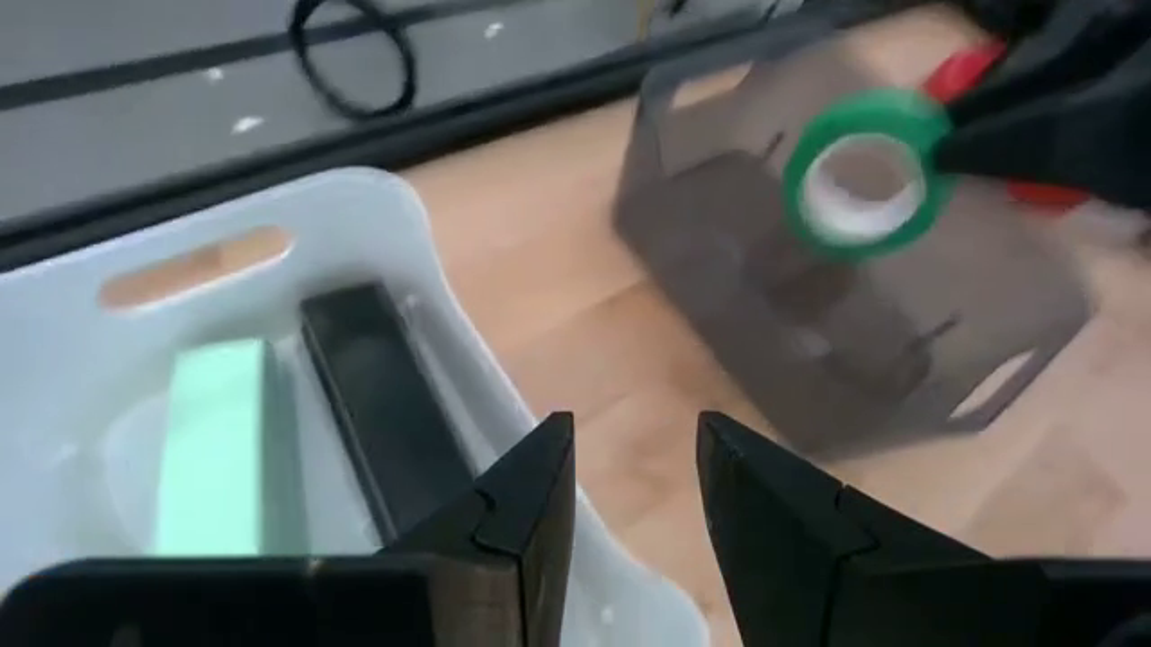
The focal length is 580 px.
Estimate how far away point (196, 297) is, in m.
0.195
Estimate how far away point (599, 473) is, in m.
0.250
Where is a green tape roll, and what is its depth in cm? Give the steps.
Location: (892, 119)
Edge pixels: (867, 92), (867, 256)
Size in pixels = 256 - 92 = 164 px
True size: about 6.4 cm
Distance = focal length * true size / size in pixels = 580 * 6.4 / 164 = 22.6 cm
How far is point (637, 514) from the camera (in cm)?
24.6
